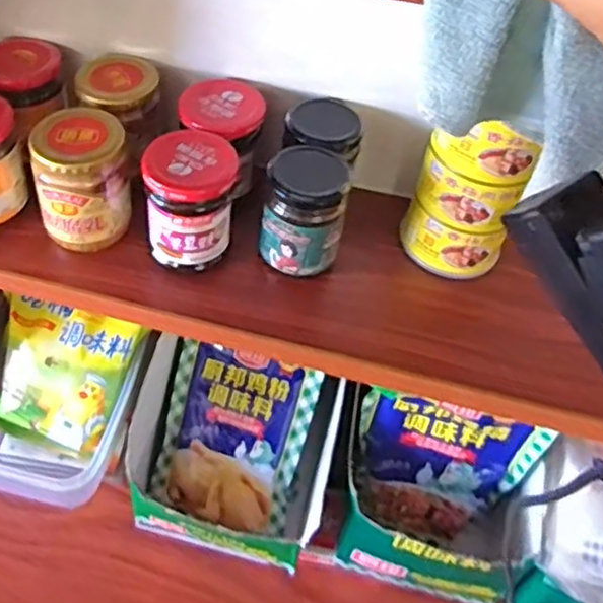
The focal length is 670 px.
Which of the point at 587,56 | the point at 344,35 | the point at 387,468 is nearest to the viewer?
the point at 587,56

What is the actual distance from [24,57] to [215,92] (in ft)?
0.515

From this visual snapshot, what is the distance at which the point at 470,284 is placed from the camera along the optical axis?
0.523 meters

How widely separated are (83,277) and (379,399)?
0.270m

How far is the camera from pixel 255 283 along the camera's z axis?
0.508 meters

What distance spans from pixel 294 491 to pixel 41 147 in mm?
413

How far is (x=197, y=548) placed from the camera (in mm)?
676

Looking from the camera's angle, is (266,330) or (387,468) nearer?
(266,330)

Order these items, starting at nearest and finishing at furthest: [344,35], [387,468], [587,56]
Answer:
[587,56] → [344,35] → [387,468]

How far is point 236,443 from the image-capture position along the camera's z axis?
0.650 metres

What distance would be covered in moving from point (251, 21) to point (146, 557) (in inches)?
19.39

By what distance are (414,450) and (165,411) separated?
0.749ft

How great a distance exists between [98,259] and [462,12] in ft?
1.122

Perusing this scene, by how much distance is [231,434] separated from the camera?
2.134 ft

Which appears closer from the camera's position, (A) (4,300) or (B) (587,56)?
(B) (587,56)

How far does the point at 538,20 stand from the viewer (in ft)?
0.828

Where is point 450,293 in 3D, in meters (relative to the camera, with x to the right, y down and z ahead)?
(0.109, -0.011, 0.528)

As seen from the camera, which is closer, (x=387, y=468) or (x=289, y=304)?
(x=289, y=304)

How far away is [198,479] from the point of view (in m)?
0.649

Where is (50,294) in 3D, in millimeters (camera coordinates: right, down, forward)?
(-192, -7, 496)

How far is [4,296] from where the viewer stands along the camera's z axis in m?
0.650

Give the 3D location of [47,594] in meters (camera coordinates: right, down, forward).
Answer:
(-0.230, 0.253, 0.631)

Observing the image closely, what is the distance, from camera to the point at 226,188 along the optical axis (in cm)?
43.8
